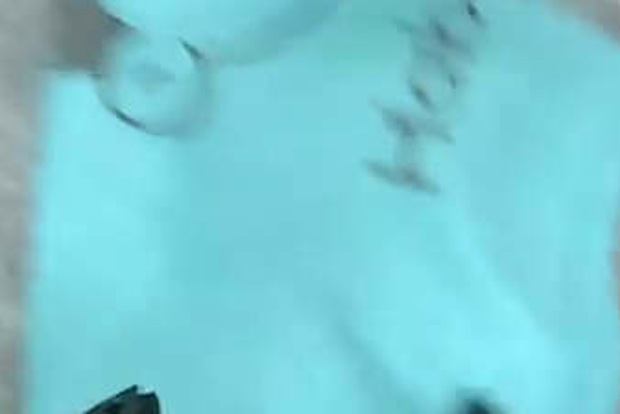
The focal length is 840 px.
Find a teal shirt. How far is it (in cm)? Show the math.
Location: (327, 237)
Edges: (40, 148), (616, 309)
Size in pixels = √((616 − 40)² + (309 − 148)²) = 598 px
Physical size ≈ 17.6 cm
Distance from the camera = focal length × physical size / size in pixels = 840 × 17.6 / 598 = 24.7 cm
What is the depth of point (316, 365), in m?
0.25
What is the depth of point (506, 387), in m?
0.26
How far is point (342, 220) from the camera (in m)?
0.24
